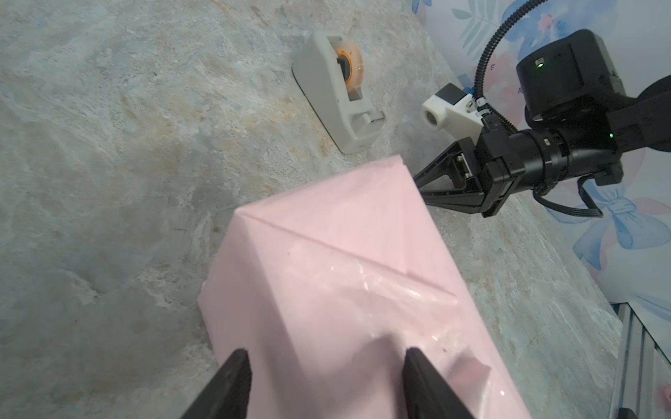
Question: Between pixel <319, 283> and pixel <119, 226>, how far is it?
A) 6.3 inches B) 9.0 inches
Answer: A)

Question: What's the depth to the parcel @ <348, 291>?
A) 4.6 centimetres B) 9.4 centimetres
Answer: B)

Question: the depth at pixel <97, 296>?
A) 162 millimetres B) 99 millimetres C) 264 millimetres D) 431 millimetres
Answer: A)

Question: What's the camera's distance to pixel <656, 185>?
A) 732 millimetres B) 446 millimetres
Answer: B)

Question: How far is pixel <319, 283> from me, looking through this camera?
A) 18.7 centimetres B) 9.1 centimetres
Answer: B)

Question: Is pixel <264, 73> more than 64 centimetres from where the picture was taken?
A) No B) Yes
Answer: A)

